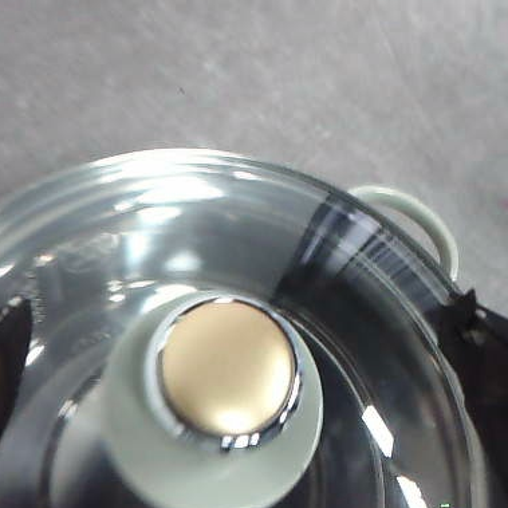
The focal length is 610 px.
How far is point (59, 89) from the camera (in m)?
0.489
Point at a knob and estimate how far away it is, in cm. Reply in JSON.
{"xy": [227, 374], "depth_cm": 18.3}
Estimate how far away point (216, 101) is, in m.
0.511
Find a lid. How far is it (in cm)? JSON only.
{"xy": [150, 220], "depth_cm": 30.1}
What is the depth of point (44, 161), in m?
0.445
